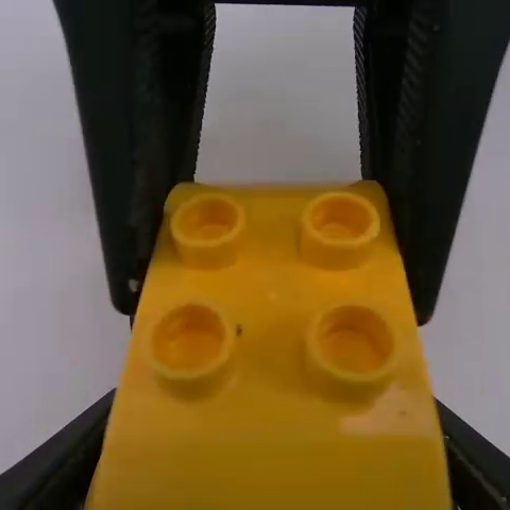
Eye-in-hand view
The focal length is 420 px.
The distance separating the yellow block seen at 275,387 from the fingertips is 0.05m.
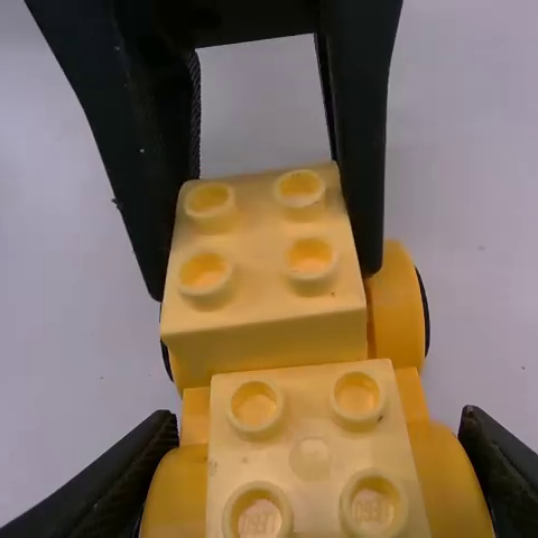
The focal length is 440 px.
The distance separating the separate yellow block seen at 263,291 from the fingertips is 0.04m.
